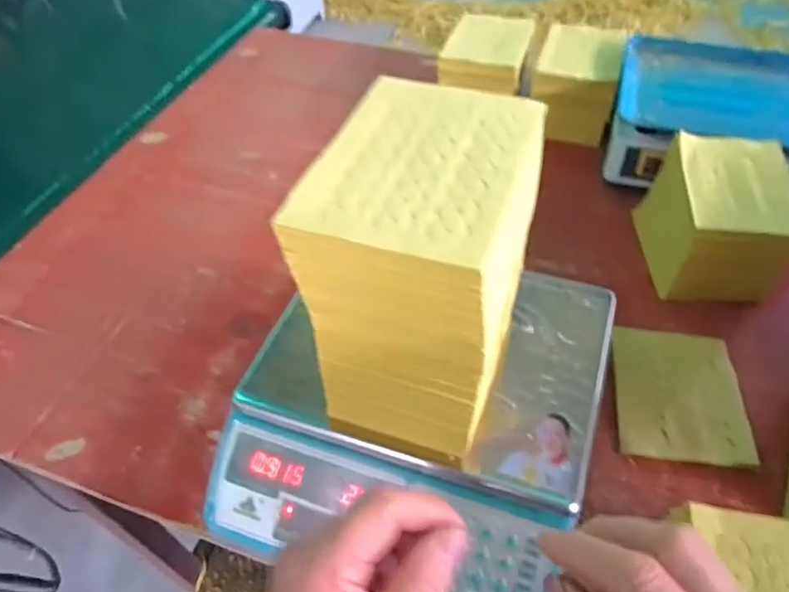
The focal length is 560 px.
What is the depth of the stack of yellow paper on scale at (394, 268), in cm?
41.3
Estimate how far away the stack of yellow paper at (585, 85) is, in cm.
87.9
